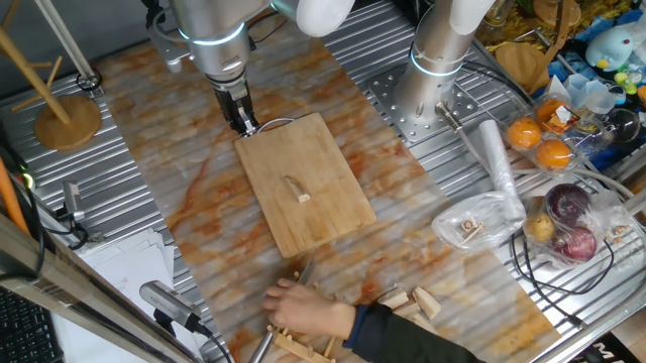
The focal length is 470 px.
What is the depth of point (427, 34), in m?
1.012
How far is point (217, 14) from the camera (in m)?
0.638
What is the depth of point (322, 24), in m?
0.635
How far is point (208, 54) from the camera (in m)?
0.705
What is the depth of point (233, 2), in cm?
63.8
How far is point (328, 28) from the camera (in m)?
0.651
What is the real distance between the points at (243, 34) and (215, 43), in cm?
5.8
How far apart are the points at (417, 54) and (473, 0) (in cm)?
21.2
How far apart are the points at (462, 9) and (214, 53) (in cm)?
49.4
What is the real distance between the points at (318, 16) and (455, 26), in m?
0.442
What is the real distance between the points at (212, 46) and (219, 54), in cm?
1.9
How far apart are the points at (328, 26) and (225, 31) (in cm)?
15.0
